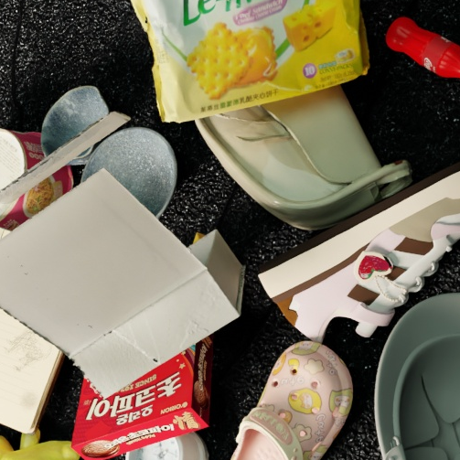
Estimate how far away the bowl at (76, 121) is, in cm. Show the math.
Opposite edges: (99, 92), (69, 164)
Physical size ~ 10.0 cm
Size in the image = sqrt((99 - 69)**2 + (164 - 92)**2) = 78 px
Focal length ~ 840 px
Distance from the camera = focal length * physical size / size in the image = 840 * 10.0 / 78 = 107.7 cm
